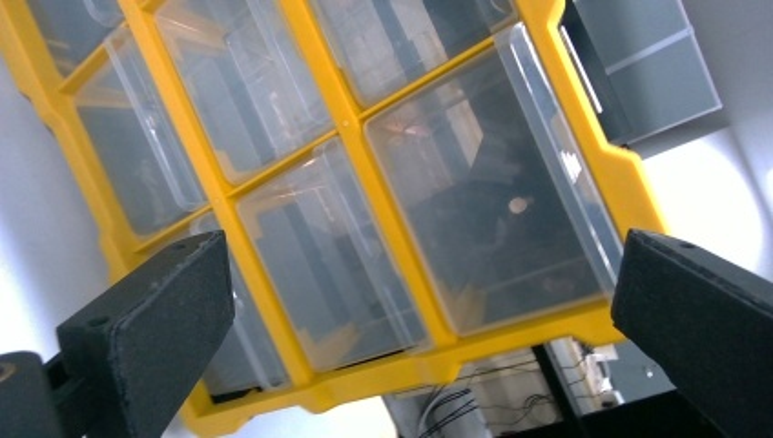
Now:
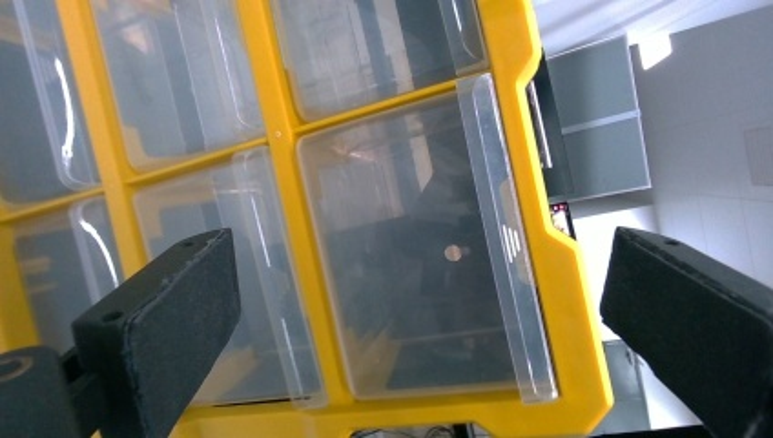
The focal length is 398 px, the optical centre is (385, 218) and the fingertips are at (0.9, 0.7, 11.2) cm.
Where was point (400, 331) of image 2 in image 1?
[483, 281]
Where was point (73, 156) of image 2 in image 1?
[183, 183]
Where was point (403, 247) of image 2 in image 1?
[473, 207]
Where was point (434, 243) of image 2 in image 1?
[499, 199]
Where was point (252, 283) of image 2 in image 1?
[352, 263]
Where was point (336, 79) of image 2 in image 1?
[376, 68]
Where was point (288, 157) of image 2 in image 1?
[359, 142]
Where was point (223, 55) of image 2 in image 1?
[285, 65]
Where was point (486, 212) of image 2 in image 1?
[542, 144]
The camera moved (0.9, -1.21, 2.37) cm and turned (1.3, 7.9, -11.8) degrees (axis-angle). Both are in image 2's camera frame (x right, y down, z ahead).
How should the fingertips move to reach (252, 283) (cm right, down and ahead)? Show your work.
Match in image 1: (352, 263)
Lens distortion: small
Without the rotation = (352, 263) rotated by (-1.3, -7.9, 11.8) degrees = (286, 260)
Parallax in x = 286 - 252 = 34 px
Pixels from centre = 286 - 385 = -99 px
Depth = (focal length * move right - pixels from centre * move ahead) / parallax = (398 * 0.9 - (-99) * 2.37) / 34 = (358.2 - (-234.63)) / 34 = 592.83 / 34 = 17.4 cm
Right of the camera = (x - centre x) * depth / focal length = (252 - 385) * 17.4 / 398 = -5.8 cm
Down from the camera = (y - centre y) * depth / focal length = (283 - 218) * 17.4 / 398 = 2.8 cm
From the fingertips = (right, down, depth) - fingertips = (-5.8, 2.8, 17.4) - (0.9, 0.7, 11.2) = (-6.7, 2.1, 6.2) cm
If I closed now, would that point be between the fingertips? no
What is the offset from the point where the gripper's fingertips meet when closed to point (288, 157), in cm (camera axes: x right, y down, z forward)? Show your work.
Match in image 1: (359, 142)
Lens distortion: small
Without the rotation = (359, 142) rotated by (-1.3, -7.9, 11.8) degrees = (319, 141)
Parallax in x = 319 - 288 = 31 px
Pixels from centre = 319 - 385 = -66 px
Depth = (focal length * move right - pixels from centre * move ahead) / parallax = (398 * 0.9 - (-66) * 2.37) / 31 = (358.2 - (-156.42)) / 31 = 514.62 / 31 = 16.6 cm
Right of the camera = (x - centre x) * depth / focal length = (288 - 385) * 16.6 / 398 = -4.0 cm
Down from the camera = (y - centre y) * depth / focal length = (157 - 218) * 16.6 / 398 = -2.5 cm
From the fingertips = (right, down, depth) - fingertips = (-4.0, -2.5, 16.6) - (0.9, 0.7, 11.2) = (-4.9, -3.2, 5.4) cm
If I closed now, would that point be between the fingertips? no
